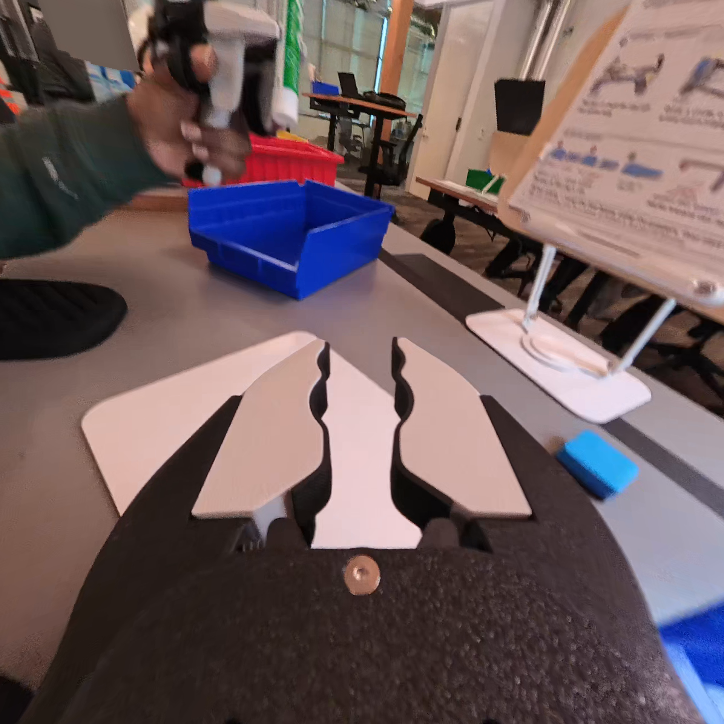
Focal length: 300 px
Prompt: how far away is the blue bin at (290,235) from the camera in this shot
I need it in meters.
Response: 0.652 meters from the camera.

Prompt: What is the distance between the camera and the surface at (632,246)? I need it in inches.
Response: Its depth is about 12.2 inches.

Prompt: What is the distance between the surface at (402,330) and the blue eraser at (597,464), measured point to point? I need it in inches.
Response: Just about 10.2 inches.

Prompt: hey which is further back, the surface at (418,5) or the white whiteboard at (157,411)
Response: The surface at (418,5) sits farther back.

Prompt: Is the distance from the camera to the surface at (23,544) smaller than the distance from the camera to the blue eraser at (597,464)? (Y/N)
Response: Y

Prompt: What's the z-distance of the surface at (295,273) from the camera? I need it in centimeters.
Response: About 40.3 centimeters from the camera.

